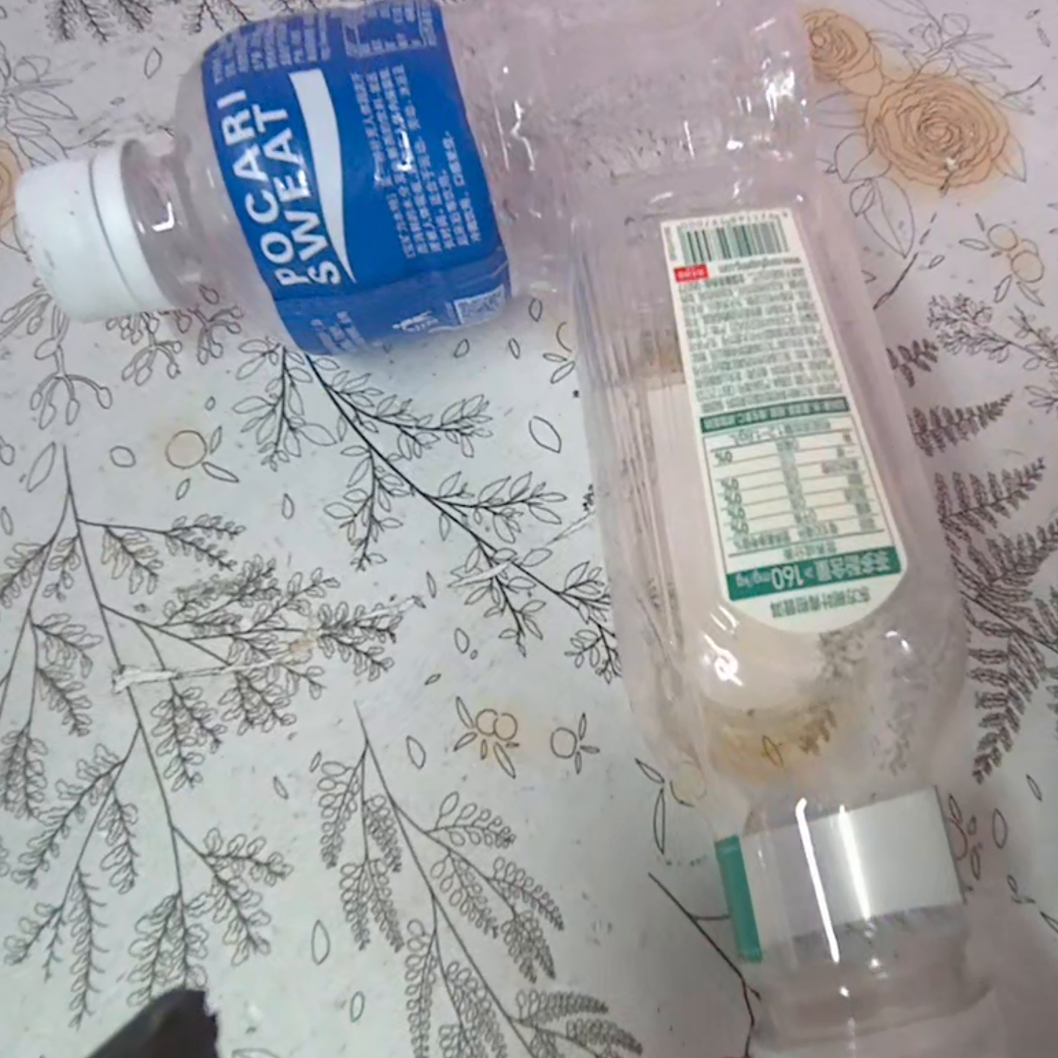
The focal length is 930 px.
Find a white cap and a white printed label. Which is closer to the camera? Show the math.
White cap: pixel (80, 229), depth ≈ 18.0 cm
White printed label: pixel (811, 561), depth ≈ 14.9 cm
Compare the depths: 14.9 < 18.0
Closer: white printed label
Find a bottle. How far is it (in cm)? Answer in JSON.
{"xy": [574, 144], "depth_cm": 18.4}
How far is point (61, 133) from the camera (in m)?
0.242
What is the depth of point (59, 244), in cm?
18.1
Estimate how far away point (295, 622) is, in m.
0.200
